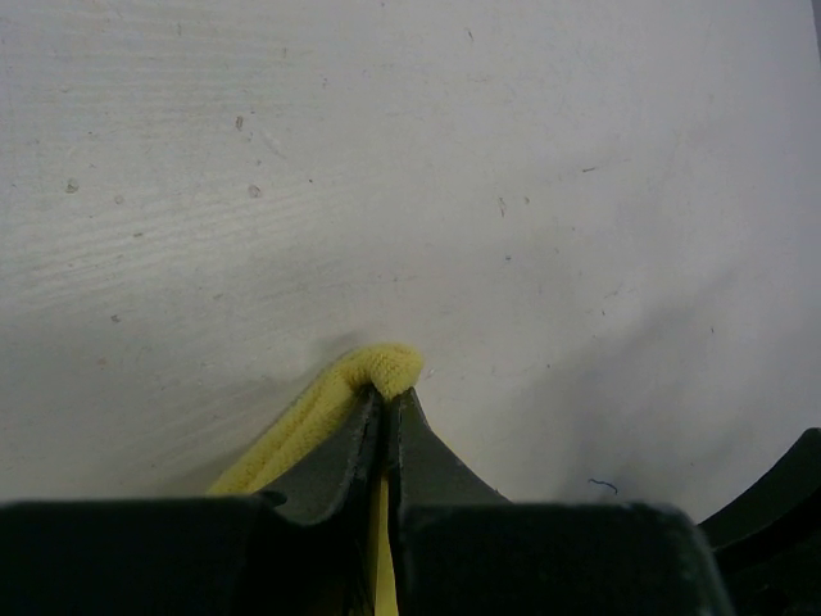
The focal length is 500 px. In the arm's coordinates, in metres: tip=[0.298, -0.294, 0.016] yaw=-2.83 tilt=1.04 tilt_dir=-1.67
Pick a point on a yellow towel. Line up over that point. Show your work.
Yellow towel: at (391, 366)
Spot straight below the gripper: (374, 392)
Offset right in the image ≈ -0.003 m
Offset up in the image ≈ 0.008 m
Image right, in the arm's axes = (cos(yaw), sin(yaw)) = (cos(-2.83), sin(-2.83)) = (-0.952, -0.307)
Image up, in the arm's axes = (-sin(yaw), cos(yaw)) = (0.307, -0.952)
Move = offset right · image right + offset up · image up = -0.003 · (-0.952, -0.307) + 0.008 · (0.307, -0.952) = (0.005, -0.007) m
New position = tip + move = (0.298, -0.294) + (0.005, -0.007) = (0.303, -0.301) m
Distance to move = √(0.005² + (-0.007)²) = 0.009 m
Lined up before the move (within 0.02 m)? 0.009 < 0.02, so yes
